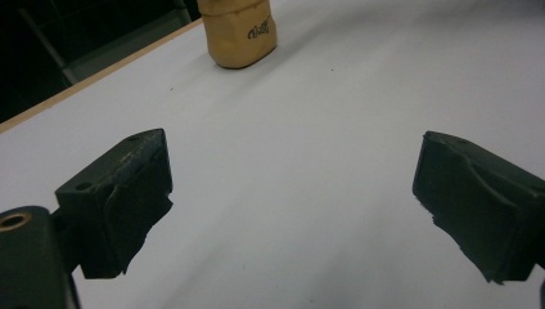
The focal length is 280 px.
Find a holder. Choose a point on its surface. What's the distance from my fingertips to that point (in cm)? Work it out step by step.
Where the fingertips would meet: pixel (297, 159), depth ≈ 11.2 cm
Holder: pixel (238, 32), depth ≈ 29.1 cm
Forward = object depth − fingertip depth = 29.1 − 11.2 = 17.9 cm
Right of the fingertips ≈ -4.6 cm
Down from the fingertips ≈ -12.9 cm
Straight-line distance = √(forward² + right² + down²) = √(17.9² + (-4.6)² + (-12.9)²) = 22.5 cm
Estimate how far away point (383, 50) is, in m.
0.283
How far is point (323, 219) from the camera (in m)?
0.158
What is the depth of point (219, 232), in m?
0.166
